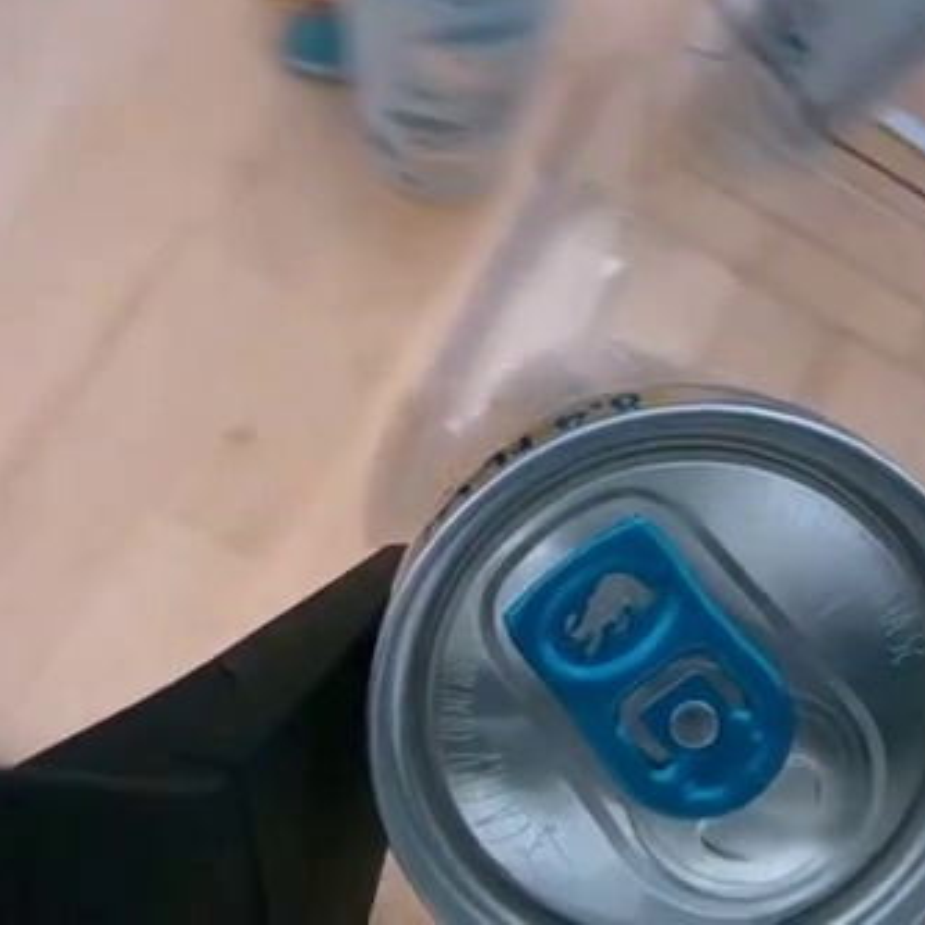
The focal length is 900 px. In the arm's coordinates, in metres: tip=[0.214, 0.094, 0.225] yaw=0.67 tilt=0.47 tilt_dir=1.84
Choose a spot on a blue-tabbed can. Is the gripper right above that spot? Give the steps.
Blue-tabbed can: at (690, 663)
Spot straight below the gripper: (658, 592)
Gap right in the picture ≈ -0.006 m (as if seen from straight overhead; perspective puts the point's pixel right of the landing spot)
Gap up in the picture ≈ -0.003 m
Picture right, in the arm's axes = (cos(yaw), sin(yaw)) = (cos(0.67), sin(0.67)) = (0.784, 0.621)
Picture up, in the arm's axes = (-sin(yaw), cos(yaw)) = (-0.621, 0.784)
Move = gap right × picture right + gap up × picture up = -0.006 × (0.784, 0.621) + (-0.003) × (-0.621, 0.784) = (-0.003, -0.006) m
Goal = tip + move = (0.214, 0.094) + (-0.003, -0.006) = (0.211, 0.088) m
Distance to move = √((-0.003)² + (-0.006)²) = 0.007 m
Lined up (within 0.02 m)? 0.007 < 0.02, so yes
